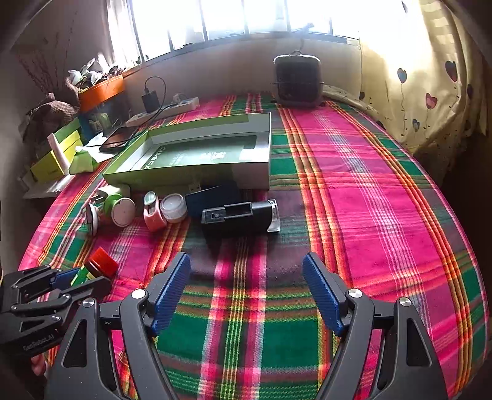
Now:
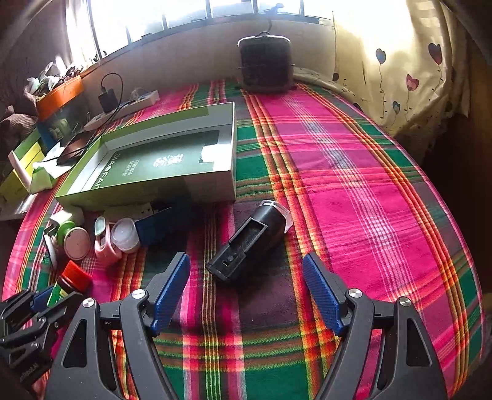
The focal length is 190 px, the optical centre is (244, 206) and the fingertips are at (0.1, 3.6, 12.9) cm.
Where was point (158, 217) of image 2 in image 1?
[206, 194]
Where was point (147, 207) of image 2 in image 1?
[196, 186]
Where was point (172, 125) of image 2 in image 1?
[214, 127]
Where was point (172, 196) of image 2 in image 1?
[217, 181]
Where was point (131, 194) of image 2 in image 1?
[178, 177]
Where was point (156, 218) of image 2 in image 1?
[203, 195]
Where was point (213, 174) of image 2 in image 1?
[253, 165]
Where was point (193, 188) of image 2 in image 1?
[236, 175]
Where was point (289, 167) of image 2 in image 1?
[314, 168]
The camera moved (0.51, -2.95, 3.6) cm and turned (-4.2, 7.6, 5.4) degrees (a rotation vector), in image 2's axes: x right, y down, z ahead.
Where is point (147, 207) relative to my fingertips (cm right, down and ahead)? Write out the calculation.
In image 1: (196, 186)
Lens distortion: small
Corrected for the turn = (196, 186) rotated by (4.2, -7.6, -5.4) degrees = (165, 177)
Disparity in y = 177 − 207 = -30 px
Pixels from centre = 177 − 206 = -29 px
Depth = (focal length × move down − pixels from centre × move ahead) / disparity = (190 × (-2.95) − (-29) × 3.6) / (-30) = (-560.5 − (-104.4)) / (-30) = -456.1 / (-30) = 15.2 cm
Right of the camera ≈ -8.6 cm
Down from the camera ≈ 0.1 cm
From the fingertips = (right, down, depth) − fingertips = (-8.6, 0.1, 15.2) − (0.1, 3.6, 12.9) = (-8.7, -3.5, 2.3) cm
Between the fingers? no
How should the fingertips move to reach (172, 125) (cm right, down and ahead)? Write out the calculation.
In image 1: (214, 127)
Lens distortion: too large to triangulate
Estimated depth ≈ 24.7 cm
Right of the camera ≈ -10.7 cm
Down from the camera ≈ -12.0 cm
From the fingertips = (right, down, depth) − fingertips = (-10.7, -12.0, 24.7) − (0.1, 3.6, 12.9) = (-10.8, -15.6, 11.8) cm
Between the fingers? no
